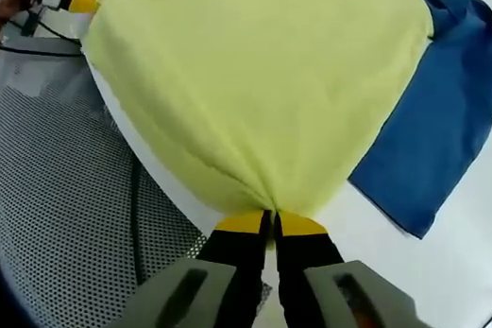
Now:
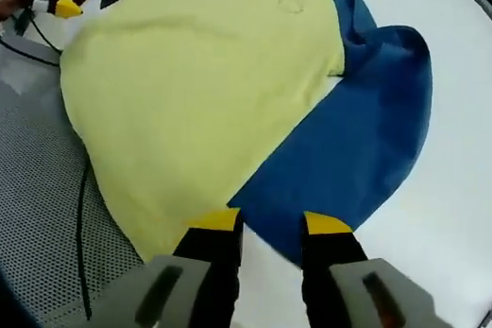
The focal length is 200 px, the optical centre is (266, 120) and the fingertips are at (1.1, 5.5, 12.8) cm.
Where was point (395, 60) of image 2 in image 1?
[474, 30]
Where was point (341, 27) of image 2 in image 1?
out of view
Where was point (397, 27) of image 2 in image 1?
out of view
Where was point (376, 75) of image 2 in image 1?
[459, 42]
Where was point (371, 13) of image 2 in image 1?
out of view
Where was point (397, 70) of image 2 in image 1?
[475, 39]
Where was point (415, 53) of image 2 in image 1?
[487, 25]
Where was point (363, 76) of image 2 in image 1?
[449, 41]
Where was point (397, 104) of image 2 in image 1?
[477, 72]
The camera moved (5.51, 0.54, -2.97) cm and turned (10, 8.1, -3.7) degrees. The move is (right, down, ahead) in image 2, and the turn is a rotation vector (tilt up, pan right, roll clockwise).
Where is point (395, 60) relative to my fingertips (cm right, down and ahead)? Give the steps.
Match in image 1: (474, 30)
Lens distortion: too large to triangulate
Depth by eye ≈ 15.6 cm
Right of the camera ≈ 12.3 cm
Down from the camera ≈ -5.7 cm
From the fingertips = (right, down, depth) − fingertips = (12.3, -5.7, 15.6) − (1.1, 5.5, 12.8) = (11.2, -11.2, 2.8) cm
If I closed now, would that point be between the fingertips? no
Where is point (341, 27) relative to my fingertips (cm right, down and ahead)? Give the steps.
Match in image 1: out of view, so can't triangulate
Depth by eye ≈ 18.8 cm
Right of the camera ≈ 8.1 cm
Down from the camera ≈ -10.0 cm
From the fingertips = (right, down, depth) − fingertips = (8.1, -10.0, 18.8) − (1.1, 5.5, 12.8) = (7.0, -15.5, 6.0) cm
If I closed now, would that point be between the fingertips? no
